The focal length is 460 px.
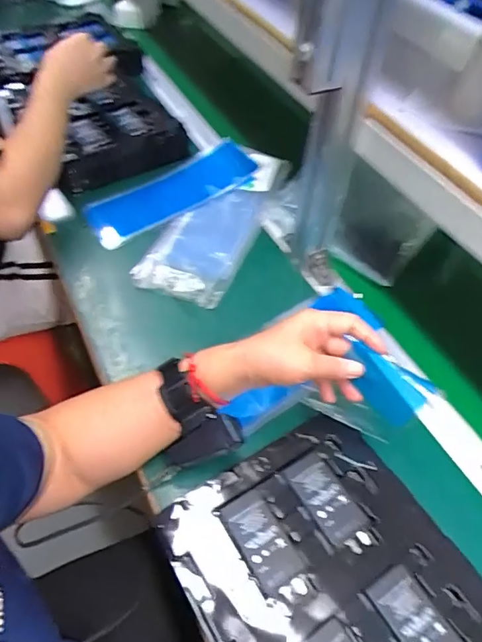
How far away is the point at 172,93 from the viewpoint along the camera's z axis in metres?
0.896

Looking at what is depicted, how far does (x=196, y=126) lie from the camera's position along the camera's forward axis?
85.0 cm

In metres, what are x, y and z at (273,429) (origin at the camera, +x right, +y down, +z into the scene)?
(0.034, 0.114, 0.486)

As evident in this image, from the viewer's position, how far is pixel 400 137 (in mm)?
445

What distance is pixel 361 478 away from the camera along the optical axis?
45.2 centimetres

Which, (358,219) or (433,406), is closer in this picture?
(433,406)

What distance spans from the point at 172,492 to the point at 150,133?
0.542m

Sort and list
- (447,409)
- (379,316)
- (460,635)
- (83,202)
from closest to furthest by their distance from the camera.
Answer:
(460,635)
(447,409)
(379,316)
(83,202)

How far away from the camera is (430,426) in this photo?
0.497 m

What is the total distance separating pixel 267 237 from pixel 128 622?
1.715ft

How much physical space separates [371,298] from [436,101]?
24.1cm

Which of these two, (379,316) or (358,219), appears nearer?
(379,316)

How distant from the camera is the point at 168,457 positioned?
437 millimetres

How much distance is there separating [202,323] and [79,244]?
0.703 ft

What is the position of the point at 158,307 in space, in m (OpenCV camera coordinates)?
(-0.129, -0.021, 0.724)

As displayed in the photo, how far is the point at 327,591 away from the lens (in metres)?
0.397

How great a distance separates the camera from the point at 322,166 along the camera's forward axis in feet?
1.865

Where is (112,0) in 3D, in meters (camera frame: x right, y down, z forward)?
(-0.295, -0.735, 1.063)

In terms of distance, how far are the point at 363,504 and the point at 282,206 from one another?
42.5 cm

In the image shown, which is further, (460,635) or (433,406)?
(433,406)

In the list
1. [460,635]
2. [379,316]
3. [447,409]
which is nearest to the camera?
[460,635]

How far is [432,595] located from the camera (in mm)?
395

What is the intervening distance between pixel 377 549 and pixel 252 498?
4.71 inches
